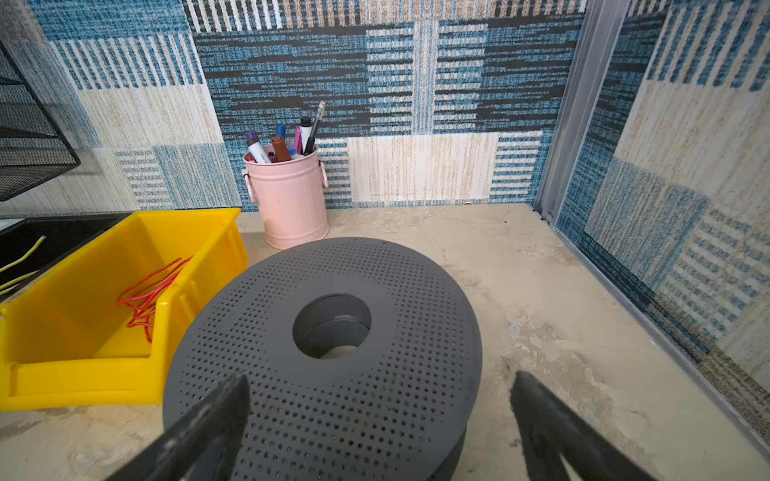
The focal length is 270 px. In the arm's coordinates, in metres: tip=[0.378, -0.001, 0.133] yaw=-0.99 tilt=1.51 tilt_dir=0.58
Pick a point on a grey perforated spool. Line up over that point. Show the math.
Grey perforated spool: at (365, 415)
Going straight down, the gripper lands: below the picture
Error right in the picture ≈ -0.011 m
Error up in the picture ≈ 0.027 m
Picture right, in the arm's axes = (cos(yaw), sin(yaw)) = (cos(-0.99), sin(-0.99)) = (0.549, -0.836)
Picture up, in the arm's axes = (-sin(yaw), cos(yaw)) = (0.836, 0.549)
Move = error right × picture right + error up × picture up = -0.011 × (0.549, -0.836) + 0.027 × (0.836, 0.549) = (0.017, 0.024) m
New position = tip + move = (0.378, -0.001) + (0.017, 0.024) = (0.395, 0.023) m
Length of the move = √(0.017² + 0.024²) = 0.029 m
Lined up before moving (within 0.02 m)? 0.029 ≥ 0.02, so no
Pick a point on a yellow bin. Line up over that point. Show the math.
Yellow bin: at (65, 314)
Going straight down, the gripper lands: below the picture
Error right in the picture ≈ -0.260 m
Error up in the picture ≈ 0.109 m
Picture right, in the arm's axes = (cos(yaw), sin(yaw)) = (cos(-0.99), sin(-0.99)) = (0.549, -0.836)
Picture up, in the arm's axes = (-sin(yaw), cos(yaw)) = (0.836, 0.549)
Move = error right × picture right + error up × picture up = -0.260 × (0.549, -0.836) + 0.109 × (0.836, 0.549) = (-0.052, 0.277) m
New position = tip + move = (0.378, -0.001) + (-0.052, 0.277) = (0.326, 0.276) m
Length of the move = √((-0.052)² + 0.277²) = 0.282 m
Lined up before moving (within 0.02 m)? 0.282 ≥ 0.02, so no
